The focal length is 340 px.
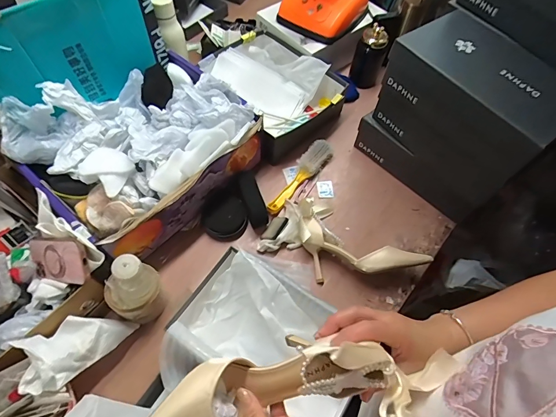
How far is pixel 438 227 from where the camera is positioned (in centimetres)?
75.2

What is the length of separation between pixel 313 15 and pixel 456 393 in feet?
2.78

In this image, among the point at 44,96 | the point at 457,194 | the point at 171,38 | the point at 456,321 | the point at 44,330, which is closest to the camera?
the point at 456,321

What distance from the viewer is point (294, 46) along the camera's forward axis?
88.9cm

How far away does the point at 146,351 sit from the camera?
2.035 feet

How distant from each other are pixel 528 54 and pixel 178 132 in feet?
2.06

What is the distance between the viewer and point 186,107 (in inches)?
26.44

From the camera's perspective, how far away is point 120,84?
709 mm

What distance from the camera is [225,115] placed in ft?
2.14

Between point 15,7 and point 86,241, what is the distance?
0.37 meters

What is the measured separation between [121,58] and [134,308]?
0.48 meters

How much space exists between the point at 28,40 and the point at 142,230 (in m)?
0.35

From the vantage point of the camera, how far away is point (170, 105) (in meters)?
0.67

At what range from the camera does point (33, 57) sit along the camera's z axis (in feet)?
1.89

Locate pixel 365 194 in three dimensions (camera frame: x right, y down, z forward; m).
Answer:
(0.200, -0.033, 0.793)

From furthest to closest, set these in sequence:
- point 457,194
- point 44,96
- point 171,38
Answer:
point 171,38 > point 457,194 > point 44,96

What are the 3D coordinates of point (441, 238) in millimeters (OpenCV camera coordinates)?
(351, 65, 740)

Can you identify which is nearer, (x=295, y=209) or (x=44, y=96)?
(x=44, y=96)

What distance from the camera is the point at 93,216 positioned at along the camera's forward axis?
2.011 ft

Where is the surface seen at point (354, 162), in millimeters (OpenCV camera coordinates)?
(186, -112, 838)

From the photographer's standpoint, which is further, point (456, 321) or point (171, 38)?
point (171, 38)

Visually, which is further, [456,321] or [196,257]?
[196,257]

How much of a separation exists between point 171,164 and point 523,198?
1.01 metres
